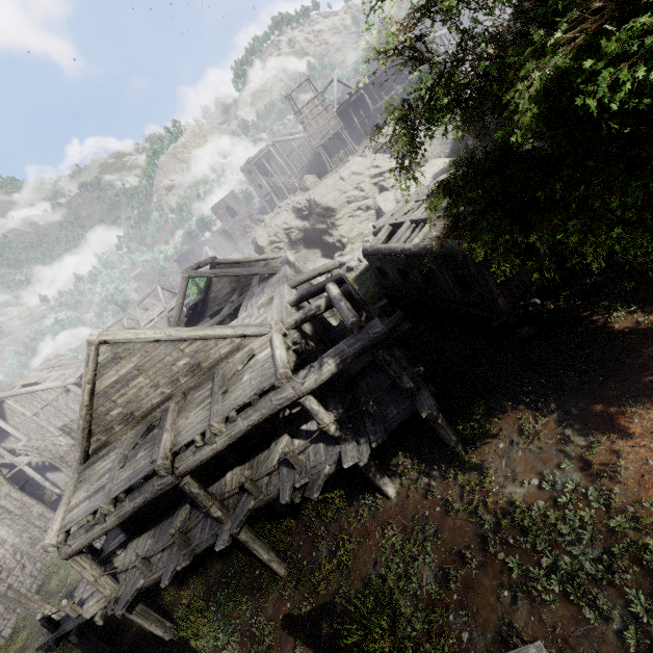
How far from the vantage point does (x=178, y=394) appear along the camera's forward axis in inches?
433

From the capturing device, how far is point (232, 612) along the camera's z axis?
427 inches

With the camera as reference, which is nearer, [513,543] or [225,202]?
[513,543]

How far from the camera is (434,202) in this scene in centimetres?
929

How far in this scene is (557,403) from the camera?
355 inches

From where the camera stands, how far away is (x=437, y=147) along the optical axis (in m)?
29.7

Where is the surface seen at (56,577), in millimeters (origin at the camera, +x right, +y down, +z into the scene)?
(-16313, 15137, 20284)

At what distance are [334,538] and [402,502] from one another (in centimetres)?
251

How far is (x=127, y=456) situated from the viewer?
34.5ft

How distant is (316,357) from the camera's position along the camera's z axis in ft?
35.8

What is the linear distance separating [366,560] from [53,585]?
2165cm

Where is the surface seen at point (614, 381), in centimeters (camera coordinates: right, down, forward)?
(740, 139, 853)

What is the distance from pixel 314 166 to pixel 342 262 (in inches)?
1351

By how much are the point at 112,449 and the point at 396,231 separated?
16474mm

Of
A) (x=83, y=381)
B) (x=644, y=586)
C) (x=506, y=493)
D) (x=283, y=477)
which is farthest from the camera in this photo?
(x=83, y=381)

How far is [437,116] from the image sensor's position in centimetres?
605

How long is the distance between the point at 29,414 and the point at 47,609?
83.3 ft

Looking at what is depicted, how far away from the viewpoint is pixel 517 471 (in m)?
8.45

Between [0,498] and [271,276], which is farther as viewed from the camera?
[0,498]

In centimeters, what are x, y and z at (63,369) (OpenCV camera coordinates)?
(-2634, 426, 3355)

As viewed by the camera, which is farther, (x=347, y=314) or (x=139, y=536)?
(x=139, y=536)

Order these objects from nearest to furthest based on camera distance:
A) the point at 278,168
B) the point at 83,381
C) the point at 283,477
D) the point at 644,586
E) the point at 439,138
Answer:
the point at 644,586, the point at 283,477, the point at 83,381, the point at 439,138, the point at 278,168

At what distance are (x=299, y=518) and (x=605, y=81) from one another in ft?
43.2
